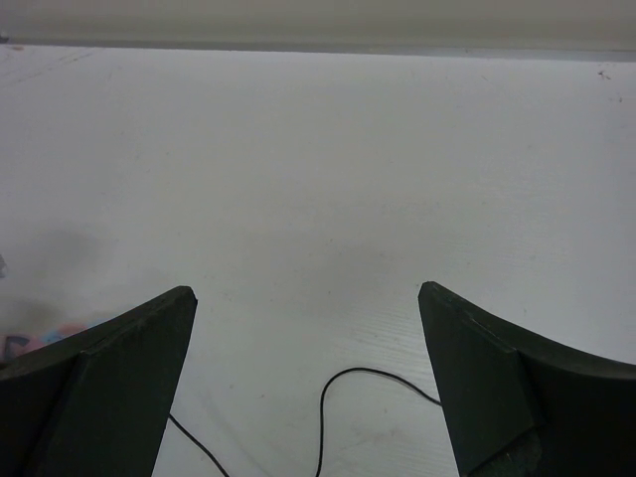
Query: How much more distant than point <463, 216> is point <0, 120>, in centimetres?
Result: I'd say 20.7 cm.
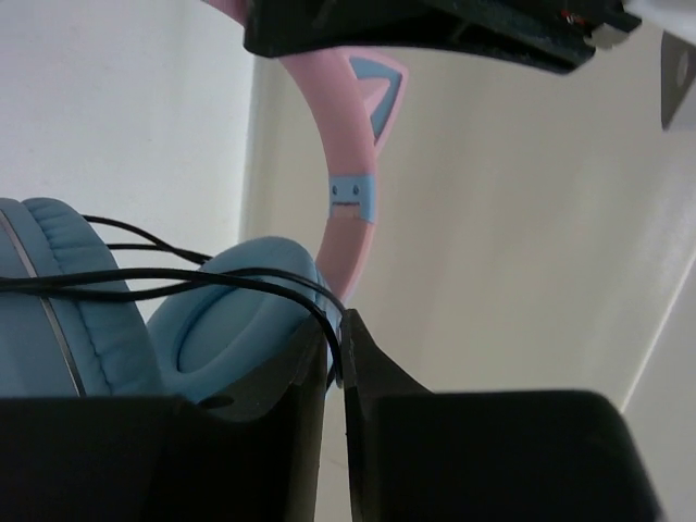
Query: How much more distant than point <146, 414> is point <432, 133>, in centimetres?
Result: I'd say 47.5 cm.
